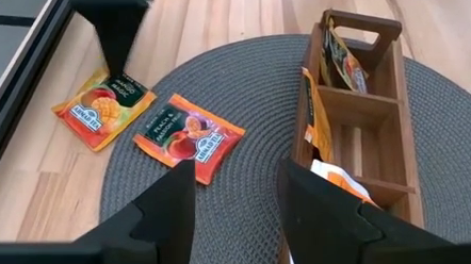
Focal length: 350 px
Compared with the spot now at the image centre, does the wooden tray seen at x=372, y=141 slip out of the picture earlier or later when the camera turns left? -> earlier
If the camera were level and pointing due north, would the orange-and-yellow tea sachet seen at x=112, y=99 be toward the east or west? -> west
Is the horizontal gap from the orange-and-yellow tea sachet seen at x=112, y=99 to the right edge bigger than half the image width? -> yes
